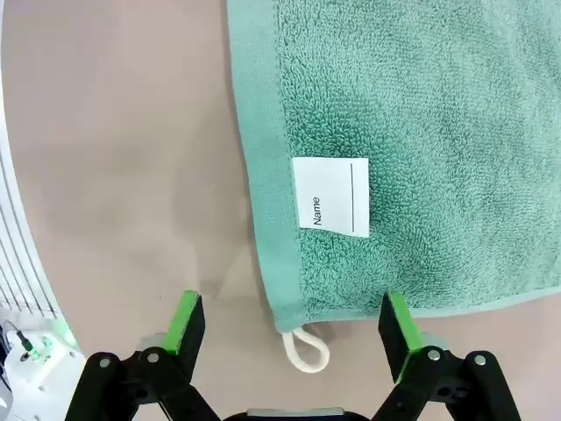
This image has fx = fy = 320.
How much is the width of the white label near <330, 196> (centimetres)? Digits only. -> 3.0
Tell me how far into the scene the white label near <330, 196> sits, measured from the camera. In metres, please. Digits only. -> 0.130
